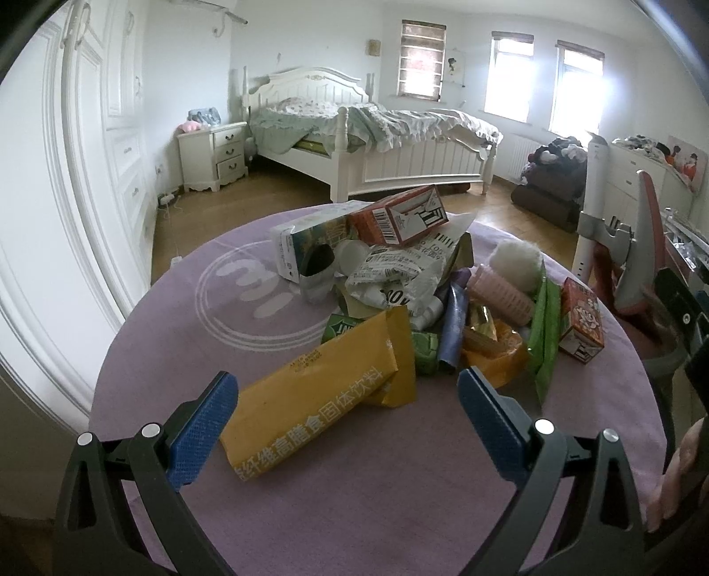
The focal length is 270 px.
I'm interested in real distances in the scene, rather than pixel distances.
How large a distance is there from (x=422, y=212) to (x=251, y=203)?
204.8 cm

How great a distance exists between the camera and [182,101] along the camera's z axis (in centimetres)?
179.8

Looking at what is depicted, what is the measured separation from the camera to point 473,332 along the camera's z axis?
0.614 ft

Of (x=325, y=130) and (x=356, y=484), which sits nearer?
(x=356, y=484)

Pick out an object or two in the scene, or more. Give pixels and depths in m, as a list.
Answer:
- flat yellow sachet pack [319, 395]: 0.147 m
- round tabletop [169, 319]: 0.206 m
- small red snack box [583, 321]: 0.192 m
- orange carton [401, 217]: 0.215 m
- glossy green packet [545, 328]: 0.189 m
- white box [306, 248]: 0.233 m

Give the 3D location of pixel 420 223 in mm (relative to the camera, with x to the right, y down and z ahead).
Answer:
(59, -61, 217)

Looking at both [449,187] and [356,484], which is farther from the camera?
[449,187]

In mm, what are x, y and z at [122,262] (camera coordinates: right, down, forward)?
(-693, -106, 621)

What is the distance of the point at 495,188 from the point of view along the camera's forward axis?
9.525 feet

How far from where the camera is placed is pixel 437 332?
8.34 inches

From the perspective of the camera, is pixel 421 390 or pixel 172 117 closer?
pixel 421 390

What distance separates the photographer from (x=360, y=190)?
1.73 metres

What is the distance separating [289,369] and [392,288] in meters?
0.10

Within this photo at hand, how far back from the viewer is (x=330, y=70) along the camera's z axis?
2.83m

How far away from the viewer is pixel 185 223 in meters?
1.68

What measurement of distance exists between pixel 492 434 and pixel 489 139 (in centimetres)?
296.8

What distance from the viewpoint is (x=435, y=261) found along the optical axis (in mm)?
199

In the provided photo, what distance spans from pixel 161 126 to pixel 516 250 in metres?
2.81
